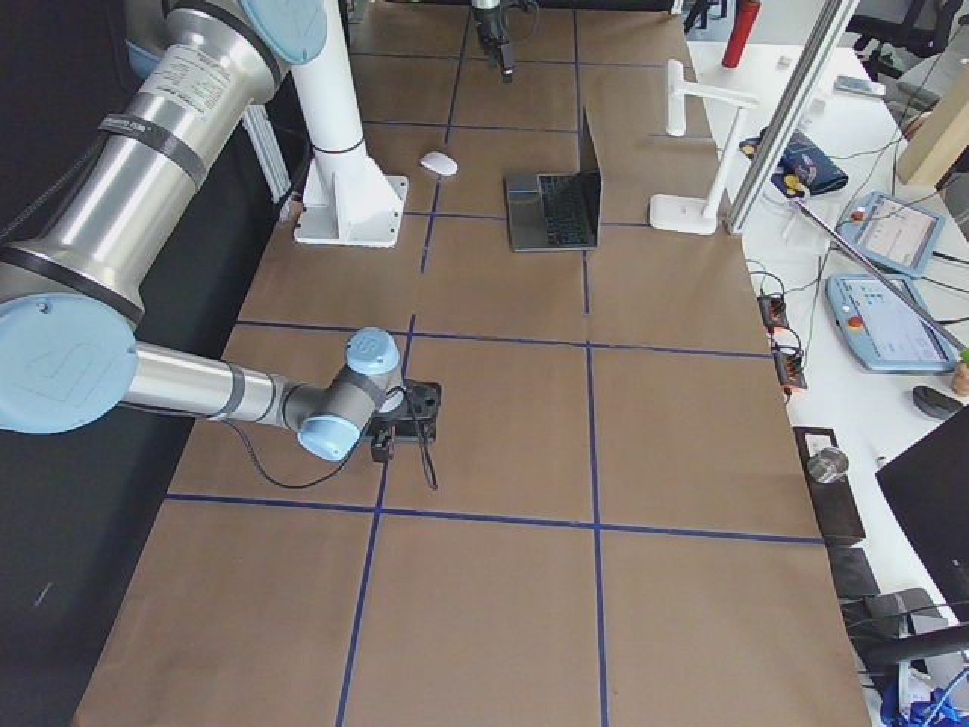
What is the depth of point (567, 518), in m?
1.019
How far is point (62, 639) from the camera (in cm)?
93.4
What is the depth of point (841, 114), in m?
1.954
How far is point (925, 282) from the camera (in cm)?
148.5
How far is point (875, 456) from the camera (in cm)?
119.6
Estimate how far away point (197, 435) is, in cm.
111.1
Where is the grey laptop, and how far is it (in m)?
(562, 209), 1.493 m
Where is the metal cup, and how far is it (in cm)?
(830, 464), 109.2 cm
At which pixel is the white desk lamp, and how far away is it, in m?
(666, 214), 1.453 m
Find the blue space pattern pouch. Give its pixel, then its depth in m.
(803, 168), 1.719 m
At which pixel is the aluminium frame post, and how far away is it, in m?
(830, 24), 1.020 m
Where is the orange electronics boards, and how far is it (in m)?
(789, 362), 1.288 m
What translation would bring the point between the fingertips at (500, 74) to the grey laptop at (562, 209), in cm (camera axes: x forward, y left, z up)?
10.2, -16.9, -30.9
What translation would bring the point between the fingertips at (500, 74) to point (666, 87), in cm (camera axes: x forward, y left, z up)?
-17.8, -35.6, -11.6
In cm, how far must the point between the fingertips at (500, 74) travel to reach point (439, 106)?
43.9
